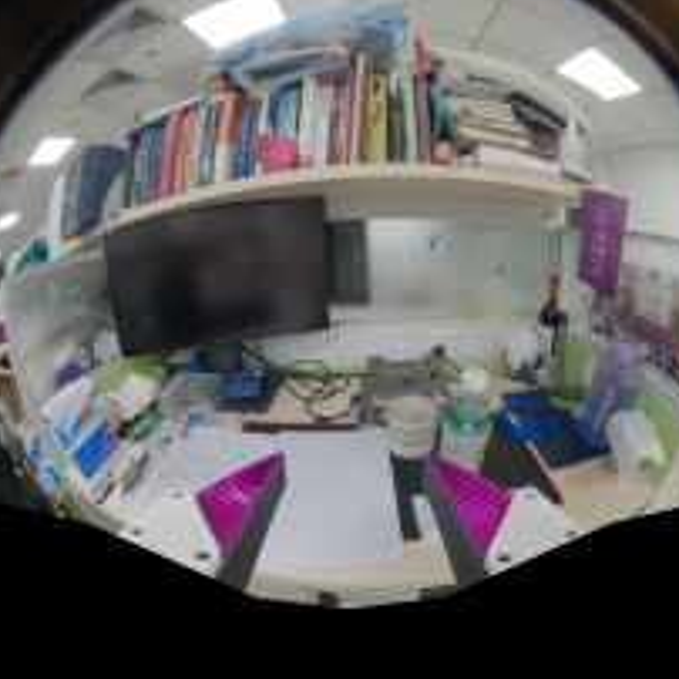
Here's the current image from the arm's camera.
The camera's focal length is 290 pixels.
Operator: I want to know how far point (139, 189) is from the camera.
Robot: Approximately 54.1cm
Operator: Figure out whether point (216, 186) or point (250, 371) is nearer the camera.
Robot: Point (216, 186)
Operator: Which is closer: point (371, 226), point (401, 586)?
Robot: Point (401, 586)
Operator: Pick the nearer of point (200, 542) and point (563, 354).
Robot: Point (200, 542)
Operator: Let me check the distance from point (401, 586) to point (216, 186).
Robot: Approximately 69.0cm
